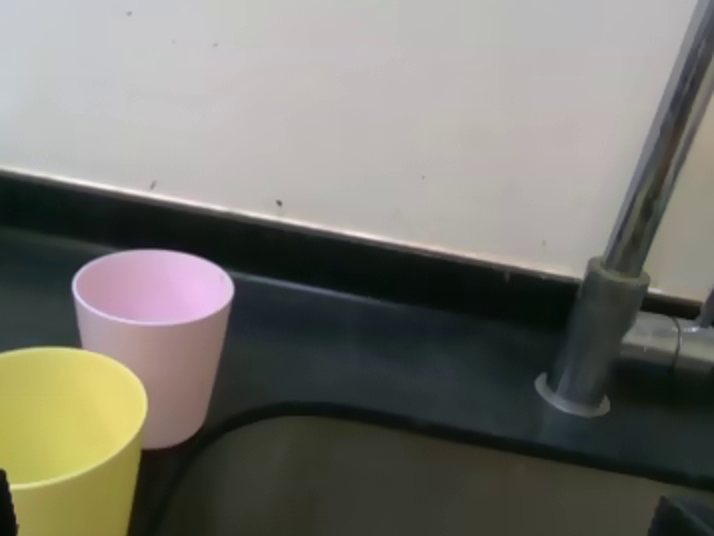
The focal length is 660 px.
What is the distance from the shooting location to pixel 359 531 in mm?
338

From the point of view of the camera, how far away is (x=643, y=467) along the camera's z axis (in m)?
0.378

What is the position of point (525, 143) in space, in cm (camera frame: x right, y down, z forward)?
(11.9, -8.8, 47.3)

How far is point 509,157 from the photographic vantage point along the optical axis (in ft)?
1.565

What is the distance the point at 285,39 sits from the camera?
456 millimetres

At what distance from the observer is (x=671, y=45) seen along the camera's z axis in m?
0.444

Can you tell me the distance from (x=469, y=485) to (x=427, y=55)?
0.926 ft

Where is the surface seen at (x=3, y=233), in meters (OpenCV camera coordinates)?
(-0.277, -0.027, 0.501)

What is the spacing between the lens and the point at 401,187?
1.608ft

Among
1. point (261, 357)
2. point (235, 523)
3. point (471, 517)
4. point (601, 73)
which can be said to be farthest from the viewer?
point (601, 73)

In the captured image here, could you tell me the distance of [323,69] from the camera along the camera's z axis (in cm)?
46.2

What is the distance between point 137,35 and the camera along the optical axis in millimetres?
462

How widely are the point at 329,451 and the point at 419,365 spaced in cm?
9.2

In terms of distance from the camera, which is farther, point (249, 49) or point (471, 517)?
point (249, 49)

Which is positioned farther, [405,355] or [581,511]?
[405,355]

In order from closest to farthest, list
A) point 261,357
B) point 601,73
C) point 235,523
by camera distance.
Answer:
point 235,523 → point 261,357 → point 601,73

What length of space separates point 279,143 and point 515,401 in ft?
0.806

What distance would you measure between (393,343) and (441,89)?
180mm

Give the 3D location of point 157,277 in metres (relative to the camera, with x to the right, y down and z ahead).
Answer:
(-0.107, 0.005, 0.346)

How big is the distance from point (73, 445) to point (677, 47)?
0.434m

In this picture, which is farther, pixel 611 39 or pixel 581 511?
pixel 611 39

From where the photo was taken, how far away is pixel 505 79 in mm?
457

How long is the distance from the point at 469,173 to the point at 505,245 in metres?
0.063
